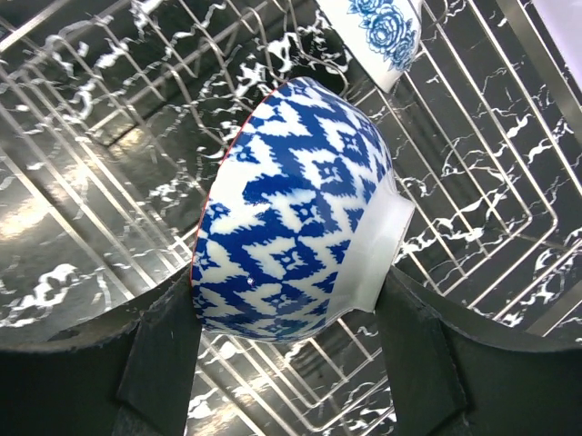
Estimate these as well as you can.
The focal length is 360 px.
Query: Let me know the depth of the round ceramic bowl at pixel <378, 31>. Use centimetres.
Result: I'd estimate 20.6 centimetres.
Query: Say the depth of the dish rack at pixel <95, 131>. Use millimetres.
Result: Its depth is about 296 millimetres.
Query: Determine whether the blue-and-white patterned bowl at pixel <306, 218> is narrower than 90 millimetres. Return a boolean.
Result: True
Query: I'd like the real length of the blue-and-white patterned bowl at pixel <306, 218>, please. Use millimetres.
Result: Roughly 92 millimetres at its longest.
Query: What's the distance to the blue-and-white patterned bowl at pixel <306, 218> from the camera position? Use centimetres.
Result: Around 10.8 centimetres.
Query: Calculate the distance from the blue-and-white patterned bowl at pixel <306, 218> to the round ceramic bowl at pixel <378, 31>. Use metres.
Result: Close to 0.154 metres.
